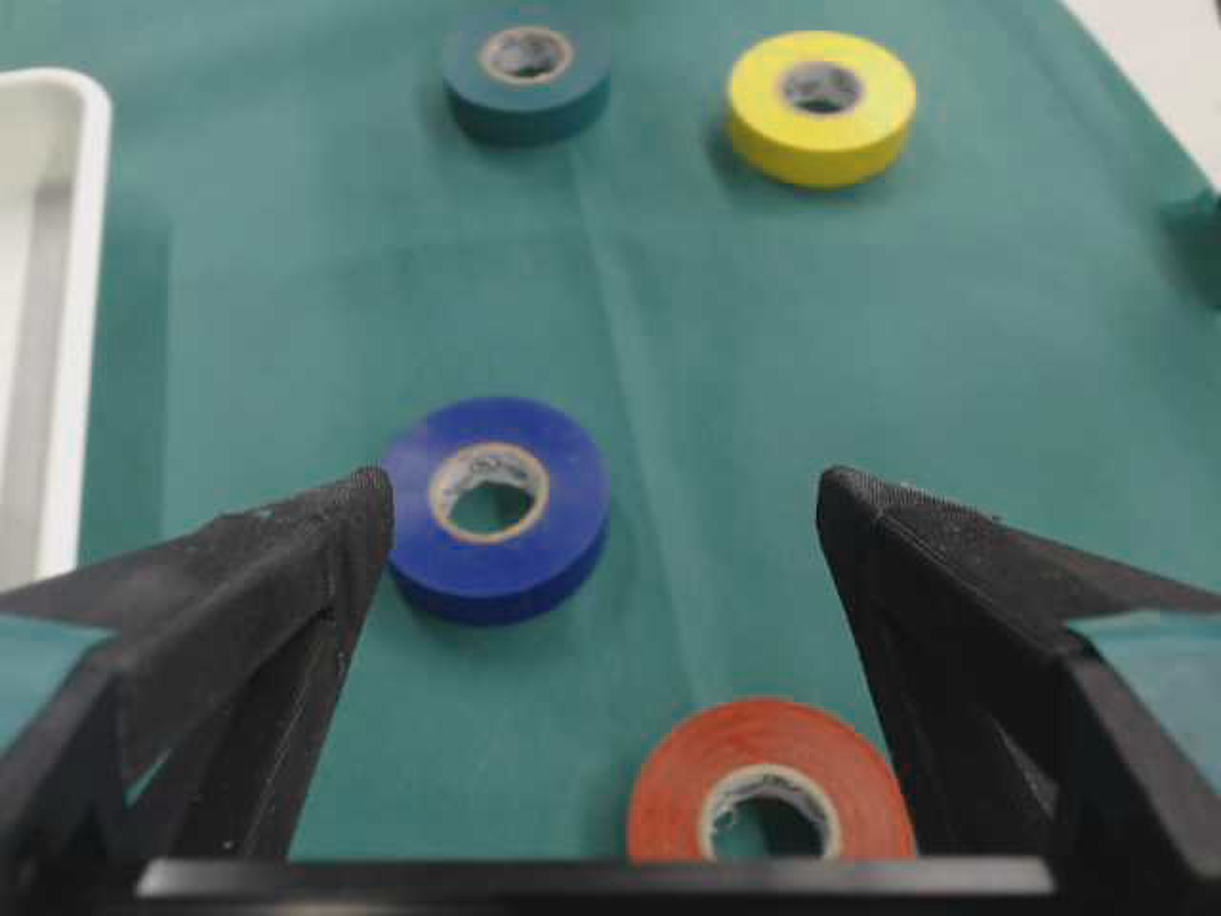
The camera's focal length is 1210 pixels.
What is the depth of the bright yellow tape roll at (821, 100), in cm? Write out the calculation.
True size ≈ 7.3 cm
Edges: (731, 109), (914, 109)
Size in the image = 914 − 731 = 183 px
Depth = focal length × true size ÷ size in the image = 1210 × 7.3 ÷ 183 = 48.3 cm
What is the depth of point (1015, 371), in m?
0.43
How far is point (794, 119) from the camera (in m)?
0.48
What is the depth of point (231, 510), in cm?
40.2
